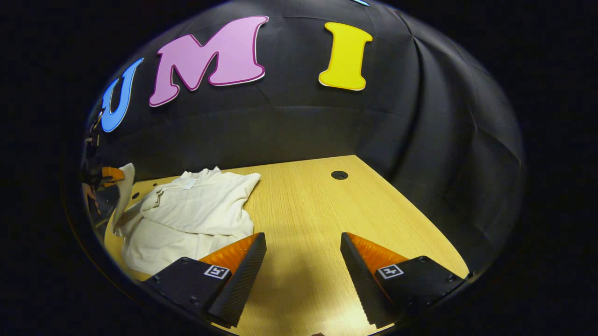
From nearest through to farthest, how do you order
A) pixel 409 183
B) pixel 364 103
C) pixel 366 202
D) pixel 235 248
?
pixel 235 248, pixel 366 202, pixel 364 103, pixel 409 183

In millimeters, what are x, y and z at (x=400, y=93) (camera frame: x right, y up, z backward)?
(398, 355, -422)

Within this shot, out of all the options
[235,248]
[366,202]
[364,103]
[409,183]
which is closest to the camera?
[235,248]

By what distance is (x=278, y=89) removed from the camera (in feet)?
1.176

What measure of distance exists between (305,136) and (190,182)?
0.462m

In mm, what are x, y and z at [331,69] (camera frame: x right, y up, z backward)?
(91, 340, -338)

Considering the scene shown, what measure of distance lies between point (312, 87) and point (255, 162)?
359mm

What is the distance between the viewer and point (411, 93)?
1.349 feet

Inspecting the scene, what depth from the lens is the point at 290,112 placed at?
422 mm

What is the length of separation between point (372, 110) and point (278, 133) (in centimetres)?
35.7

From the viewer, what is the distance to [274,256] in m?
0.229

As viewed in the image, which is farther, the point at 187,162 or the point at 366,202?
the point at 187,162

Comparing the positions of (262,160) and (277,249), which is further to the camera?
(262,160)

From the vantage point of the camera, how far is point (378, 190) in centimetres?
40.2

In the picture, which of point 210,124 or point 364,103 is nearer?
point 210,124

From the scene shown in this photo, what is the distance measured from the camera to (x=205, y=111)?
33.9 cm

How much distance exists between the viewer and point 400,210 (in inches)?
12.52

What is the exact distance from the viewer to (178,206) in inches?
12.87

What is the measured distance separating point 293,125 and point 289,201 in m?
0.269

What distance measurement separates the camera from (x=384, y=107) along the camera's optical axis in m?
0.466

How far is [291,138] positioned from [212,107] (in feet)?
0.919

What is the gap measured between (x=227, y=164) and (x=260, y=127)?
21.2 centimetres

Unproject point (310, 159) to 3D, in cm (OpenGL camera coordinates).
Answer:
(4.0, 5.8, -59.2)
